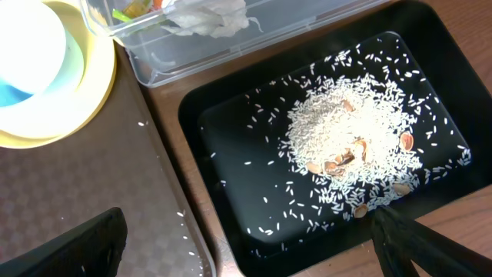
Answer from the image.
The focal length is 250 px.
> how much further does the gripper need to advance to be level with the black tray near (216, 110)
Tell me briefly.
7.5 in from the fingertips.
> If I wanted my jaws lined up with the black tray near (216, 110), how far would I slide sideways? Tell me briefly.
Best guess: 1.2 in to the left.
